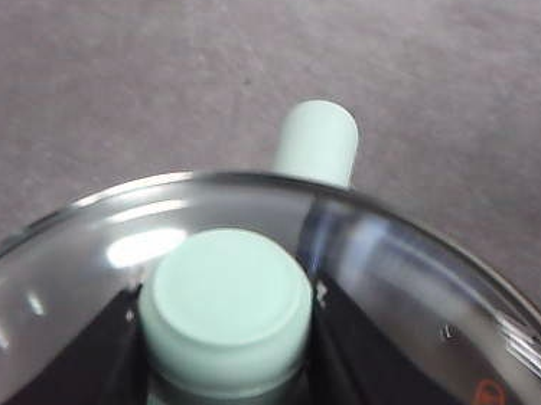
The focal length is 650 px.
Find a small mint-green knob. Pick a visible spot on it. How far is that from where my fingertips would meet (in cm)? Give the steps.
Where the fingertips would meet: at (232, 298), depth ≈ 12.3 cm
Small mint-green knob: at (224, 301), depth ≈ 10.8 cm
Forward = object depth − fingertip depth = 10.8 − 12.3 = -1.5 cm
Right of the fingertips ≈ -0.1 cm
Down from the fingertips ≈ -0.3 cm
Distance = √(forward² + right² + down²) = √((-1.5)² + (-0.1)² + (-0.3)²) = 1.5 cm
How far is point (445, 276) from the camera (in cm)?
16.4
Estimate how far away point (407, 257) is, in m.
0.169
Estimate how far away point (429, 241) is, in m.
0.170
